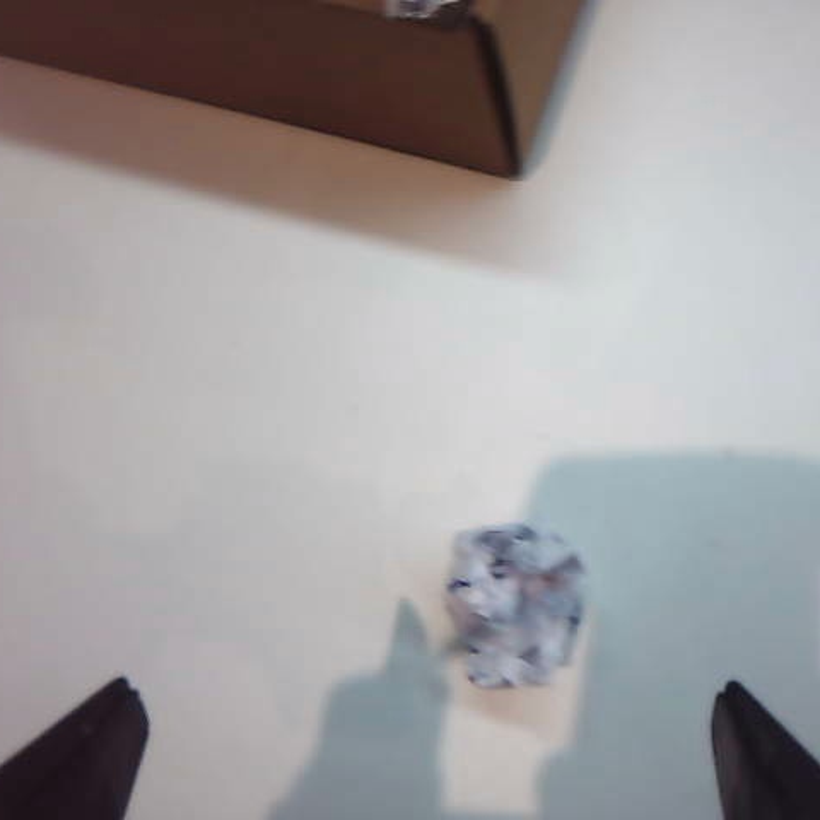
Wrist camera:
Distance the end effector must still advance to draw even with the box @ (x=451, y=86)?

I'd say 5.8 in.

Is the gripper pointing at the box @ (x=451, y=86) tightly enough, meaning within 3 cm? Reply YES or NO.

NO

